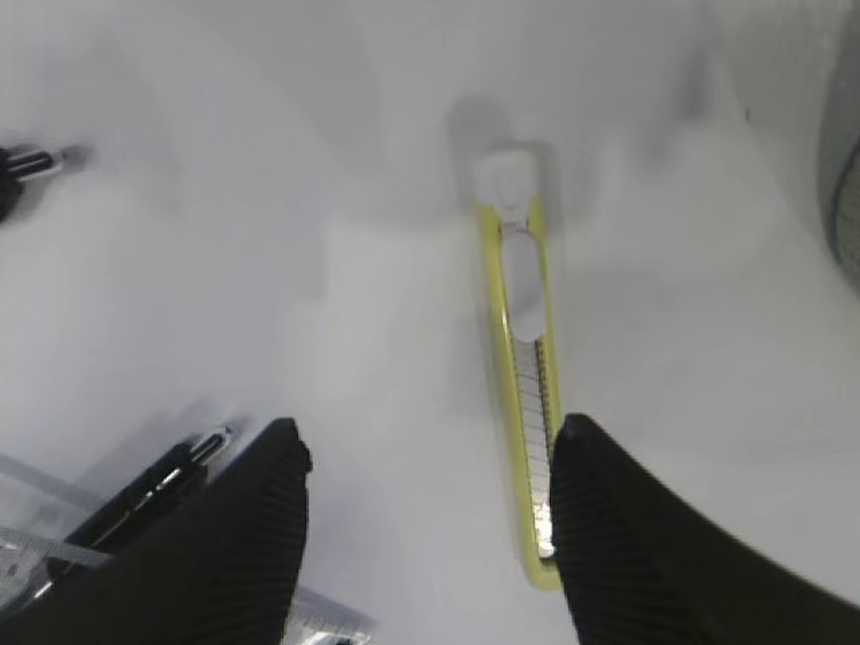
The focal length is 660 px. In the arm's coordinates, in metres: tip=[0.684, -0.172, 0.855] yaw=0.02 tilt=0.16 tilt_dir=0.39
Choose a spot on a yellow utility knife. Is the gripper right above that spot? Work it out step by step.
Yellow utility knife: pixel (505, 174)
Spot straight below the gripper: (392, 324)
Offset right in the picture ≈ 0.027 m
Offset up in the picture ≈ 0.038 m
Picture right, in the arm's axes = (cos(yaw), sin(yaw)) = (cos(0.02), sin(0.02)) = (1.000, 0.020)
Picture up, in the arm's axes = (-sin(yaw), cos(yaw)) = (-0.020, 1.000)
Move = offset right * picture right + offset up * picture up = 0.027 * (1.000, 0.020) + 0.038 * (-0.020, 1.000) = (0.026, 0.039) m
Target = tip + move = (0.684, -0.172) + (0.026, 0.039) = (0.710, -0.133) m
Distance to move = sqrt(0.026^2 + 0.039^2) = 0.047 m
Lined up (within 0.02 m)? 0.047 >= 0.02, so no
